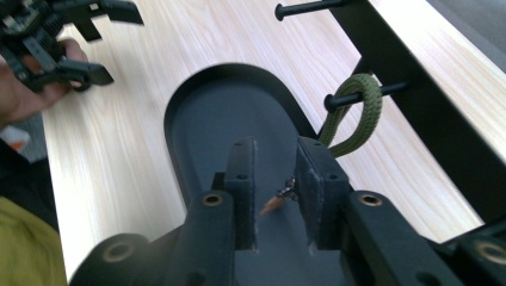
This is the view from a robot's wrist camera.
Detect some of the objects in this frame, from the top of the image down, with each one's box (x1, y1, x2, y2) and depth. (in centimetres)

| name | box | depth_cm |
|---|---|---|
| black metal rack | [276, 0, 506, 222] | 9.8 |
| black oval tray | [165, 63, 344, 285] | 32.9 |
| green rope loop | [320, 74, 382, 157] | 11.2 |

